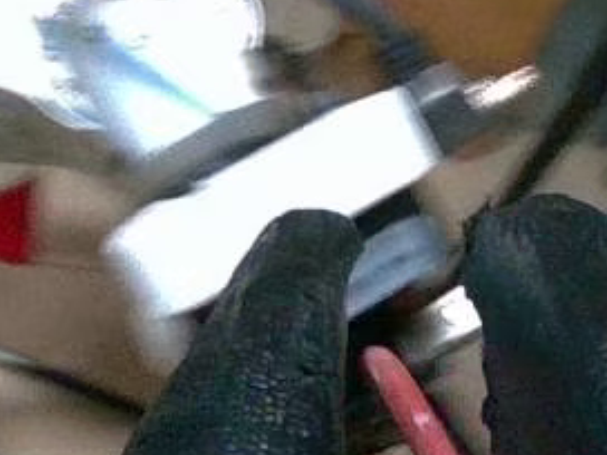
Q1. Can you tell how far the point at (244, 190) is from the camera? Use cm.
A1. 15.6 centimeters.

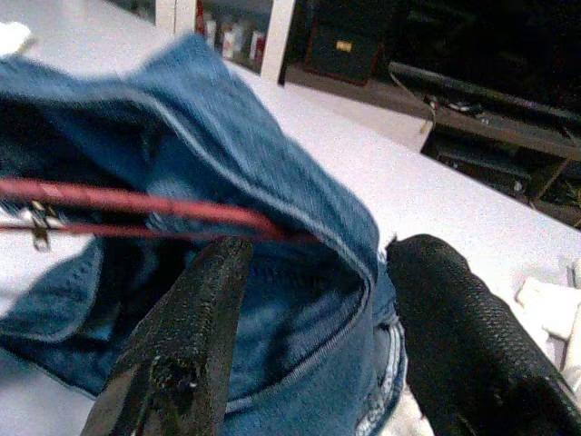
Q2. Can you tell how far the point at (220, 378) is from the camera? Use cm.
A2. 6.8 centimeters.

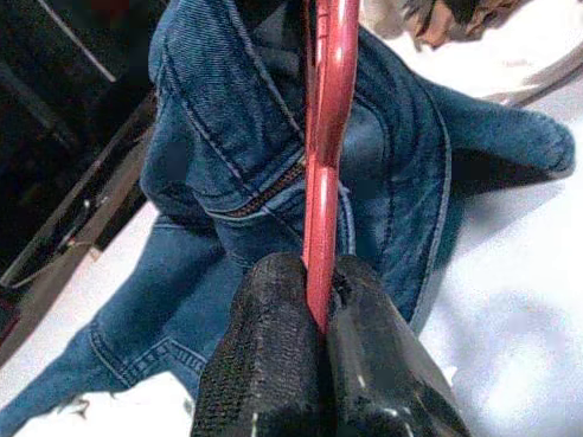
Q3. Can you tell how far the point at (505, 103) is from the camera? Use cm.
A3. 33.1 centimeters.

